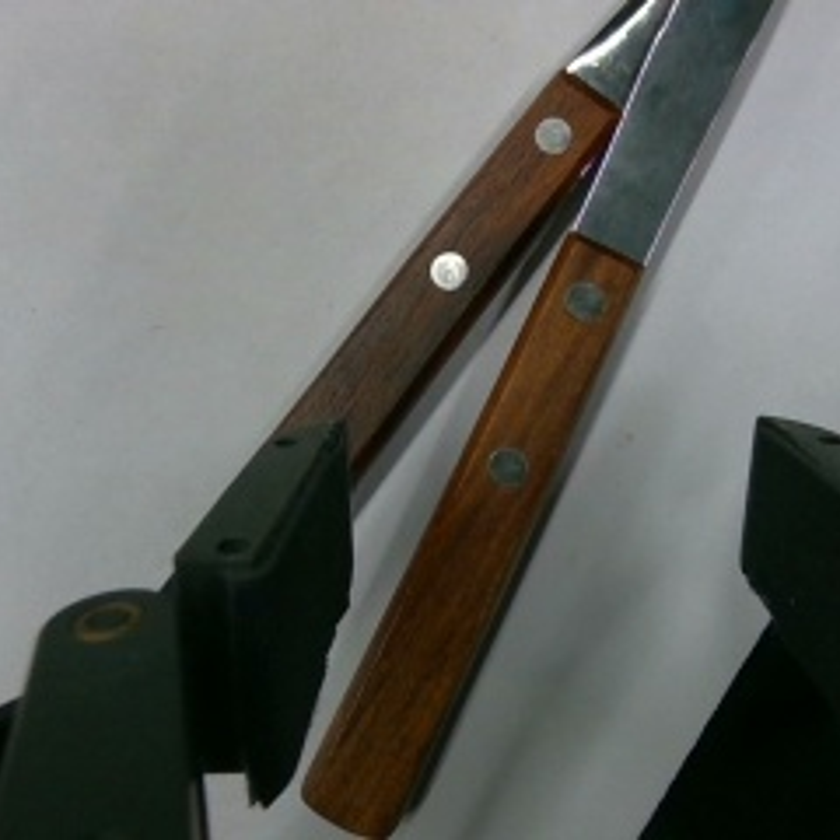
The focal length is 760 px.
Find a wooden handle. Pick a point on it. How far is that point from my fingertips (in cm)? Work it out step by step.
Where the fingertips would meet: pixel (554, 471), depth ≈ 11.4 cm
Wooden handle: pixel (442, 617), depth ≈ 12.1 cm
Forward = object depth − fingertip depth = 12.1 − 11.4 = 0.7 cm
Right of the fingertips ≈ -1.7 cm
Down from the fingertips ≈ 2.4 cm
Straight-line distance = √(forward² + right² + down²) = √(0.7² + (-1.7)² + 2.4²) = 3.0 cm
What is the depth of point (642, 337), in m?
0.127
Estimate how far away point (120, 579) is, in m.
0.128
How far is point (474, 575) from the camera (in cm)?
12.1
